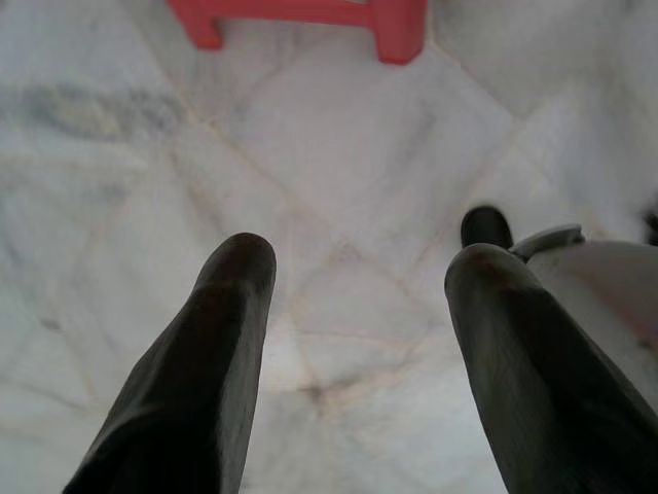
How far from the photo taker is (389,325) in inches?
25.18

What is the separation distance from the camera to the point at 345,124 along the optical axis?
1.986ft

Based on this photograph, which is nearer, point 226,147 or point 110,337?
point 226,147

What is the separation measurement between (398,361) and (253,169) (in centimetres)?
36.8

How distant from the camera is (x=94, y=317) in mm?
696

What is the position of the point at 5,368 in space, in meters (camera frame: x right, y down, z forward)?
(-0.592, 0.219, 0.752)

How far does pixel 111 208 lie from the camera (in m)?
0.659

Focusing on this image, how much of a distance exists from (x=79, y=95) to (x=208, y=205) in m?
0.263

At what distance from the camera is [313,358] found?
659 mm

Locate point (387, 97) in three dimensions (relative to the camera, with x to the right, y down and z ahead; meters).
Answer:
(0.079, -0.215, 0.596)

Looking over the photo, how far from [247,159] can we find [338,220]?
0.166 metres

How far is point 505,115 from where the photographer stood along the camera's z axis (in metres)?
0.587

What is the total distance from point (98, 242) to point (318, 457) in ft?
1.642

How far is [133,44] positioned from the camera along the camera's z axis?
2.036ft

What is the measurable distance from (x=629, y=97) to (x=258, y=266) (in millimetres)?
677

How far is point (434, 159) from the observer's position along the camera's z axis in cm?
60.2

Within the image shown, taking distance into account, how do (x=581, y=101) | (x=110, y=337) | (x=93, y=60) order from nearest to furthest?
(x=581, y=101) → (x=93, y=60) → (x=110, y=337)

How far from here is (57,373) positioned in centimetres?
73.9

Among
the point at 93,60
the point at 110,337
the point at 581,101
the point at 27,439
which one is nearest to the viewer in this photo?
the point at 581,101

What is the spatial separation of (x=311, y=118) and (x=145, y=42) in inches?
10.82

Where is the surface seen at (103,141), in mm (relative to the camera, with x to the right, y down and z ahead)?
(-356, -165, 645)

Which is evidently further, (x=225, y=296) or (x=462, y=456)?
(x=462, y=456)

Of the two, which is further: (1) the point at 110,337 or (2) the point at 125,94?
(1) the point at 110,337
